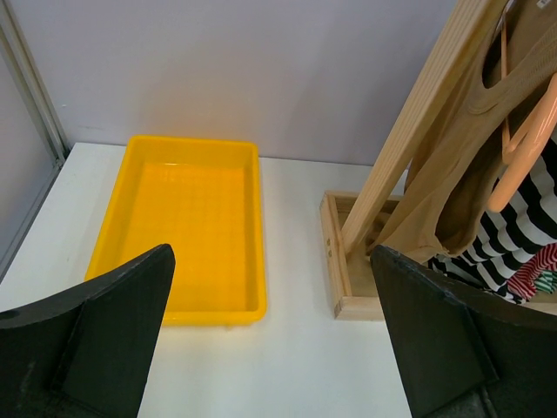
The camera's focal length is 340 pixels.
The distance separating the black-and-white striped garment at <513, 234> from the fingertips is 36.7 centimeters.
